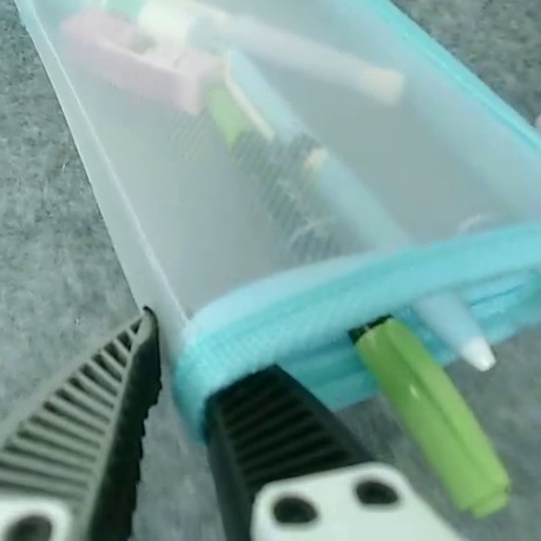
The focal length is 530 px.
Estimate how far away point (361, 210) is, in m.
0.16
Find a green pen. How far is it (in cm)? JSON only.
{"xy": [435, 416], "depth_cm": 10.3}
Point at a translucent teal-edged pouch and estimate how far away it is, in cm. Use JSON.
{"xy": [308, 176], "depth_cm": 17.0}
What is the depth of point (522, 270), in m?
0.12
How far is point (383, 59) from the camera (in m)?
0.19
